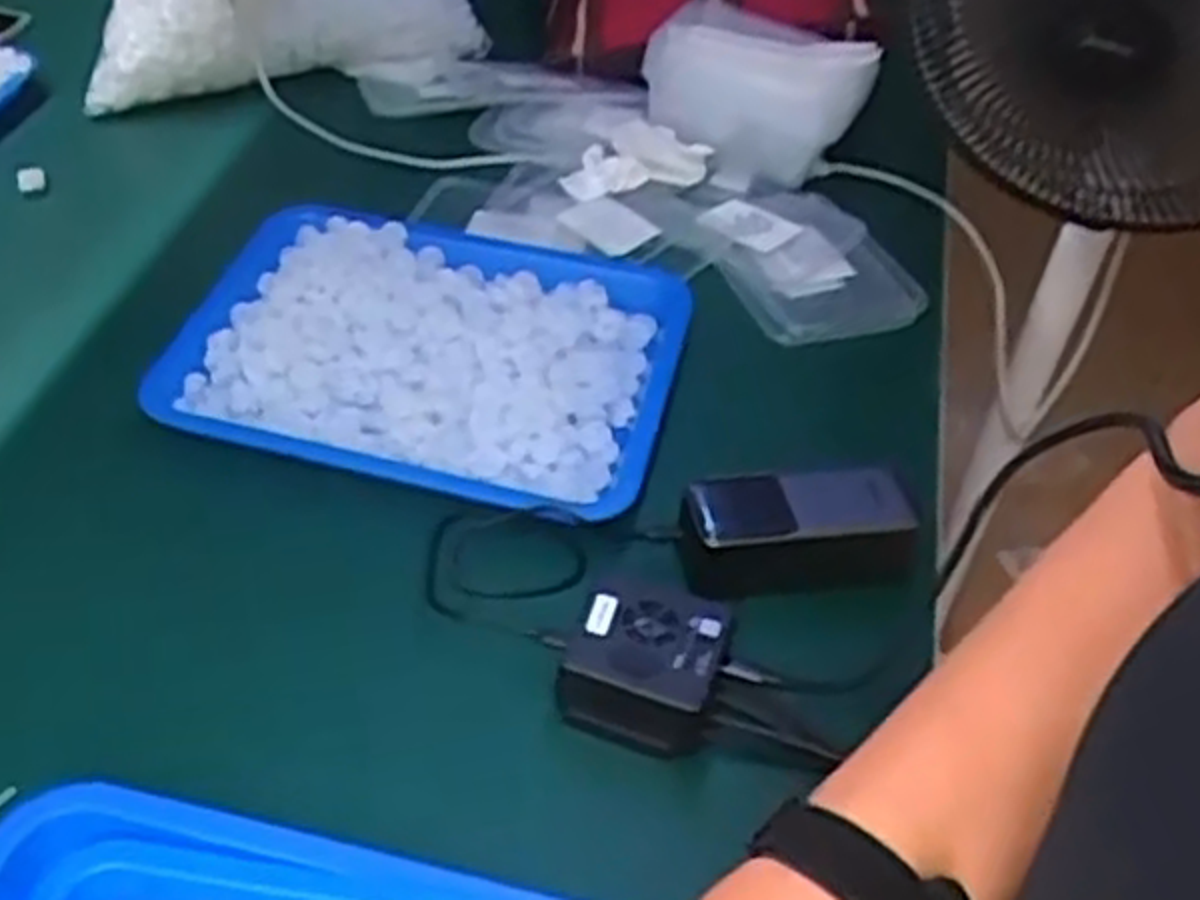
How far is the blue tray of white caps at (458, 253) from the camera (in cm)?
86.6
